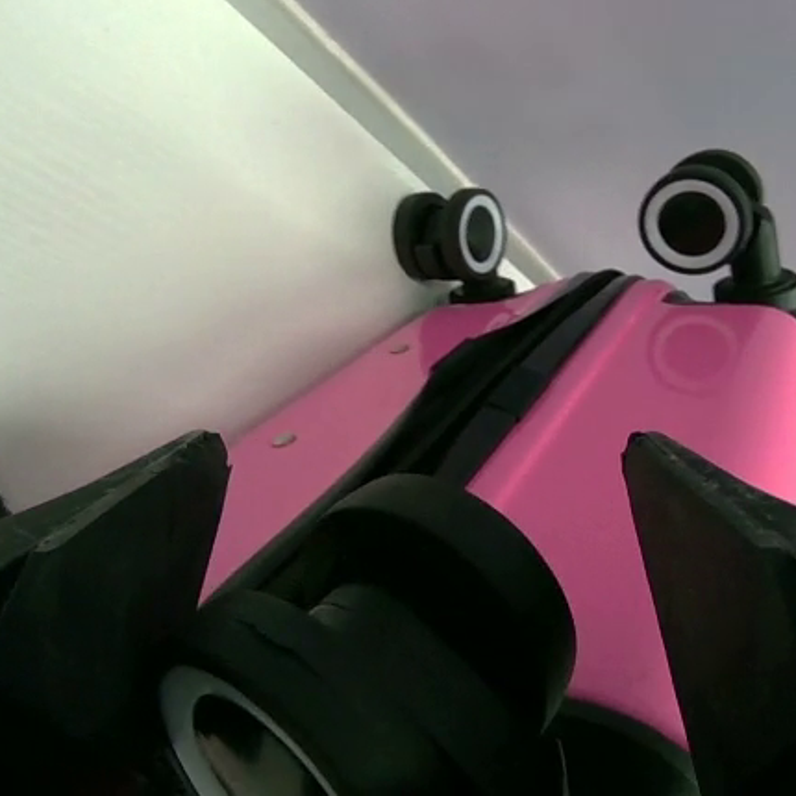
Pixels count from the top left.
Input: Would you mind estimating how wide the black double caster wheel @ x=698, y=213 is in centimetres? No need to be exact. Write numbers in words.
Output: Seven centimetres.
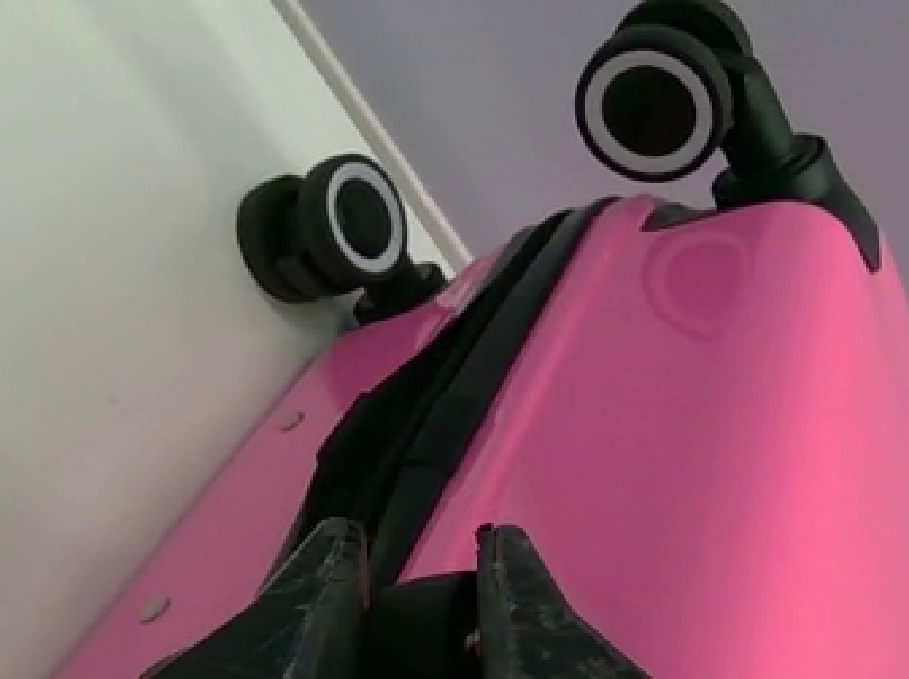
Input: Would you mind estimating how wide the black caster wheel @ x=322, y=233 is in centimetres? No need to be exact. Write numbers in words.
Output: Five centimetres.
